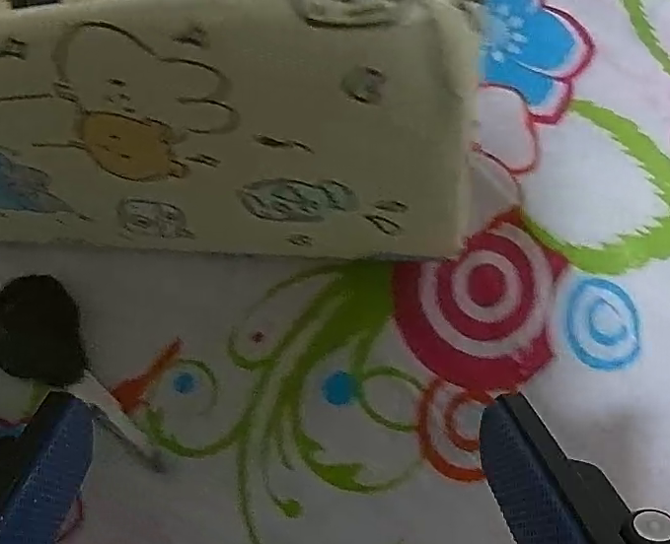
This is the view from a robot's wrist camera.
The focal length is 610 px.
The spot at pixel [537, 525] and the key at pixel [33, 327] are 14.4cm apart.
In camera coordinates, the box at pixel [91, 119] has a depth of 10.1cm.
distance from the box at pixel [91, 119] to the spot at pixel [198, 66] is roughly 2.6cm
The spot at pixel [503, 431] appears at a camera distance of 10.8cm.
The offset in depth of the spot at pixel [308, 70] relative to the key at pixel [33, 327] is -7.4cm.
